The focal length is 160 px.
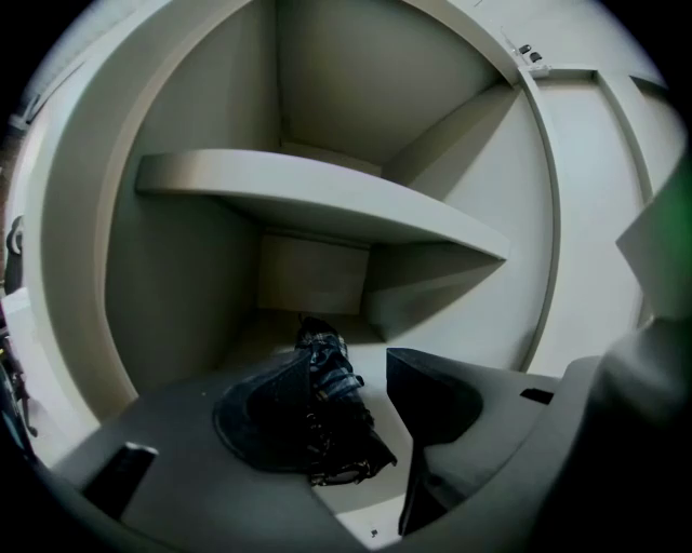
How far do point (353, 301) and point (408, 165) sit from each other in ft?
1.206

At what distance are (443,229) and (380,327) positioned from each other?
0.977ft

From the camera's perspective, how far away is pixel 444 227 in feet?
0.290

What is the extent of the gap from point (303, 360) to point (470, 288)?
0.626ft

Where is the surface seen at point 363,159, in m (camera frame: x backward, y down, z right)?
(-0.390, -0.314, 0.046)

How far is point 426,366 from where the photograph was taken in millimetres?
58

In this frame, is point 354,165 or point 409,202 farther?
point 354,165

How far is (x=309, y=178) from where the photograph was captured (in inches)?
2.54

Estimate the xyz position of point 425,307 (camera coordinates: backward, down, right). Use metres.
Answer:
(-0.231, 0.050, 0.119)

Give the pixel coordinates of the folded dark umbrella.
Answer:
(330, 394)

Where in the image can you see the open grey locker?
(185, 282)

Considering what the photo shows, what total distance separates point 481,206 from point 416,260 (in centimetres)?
12.9

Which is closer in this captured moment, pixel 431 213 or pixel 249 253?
pixel 431 213

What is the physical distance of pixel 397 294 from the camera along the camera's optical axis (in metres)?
0.303

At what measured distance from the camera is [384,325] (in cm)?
33.1

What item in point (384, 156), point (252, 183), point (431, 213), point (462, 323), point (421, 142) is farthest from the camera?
point (384, 156)

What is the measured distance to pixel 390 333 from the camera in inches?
12.10

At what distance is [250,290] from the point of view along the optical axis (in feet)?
1.039

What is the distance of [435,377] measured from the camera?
5.0 centimetres
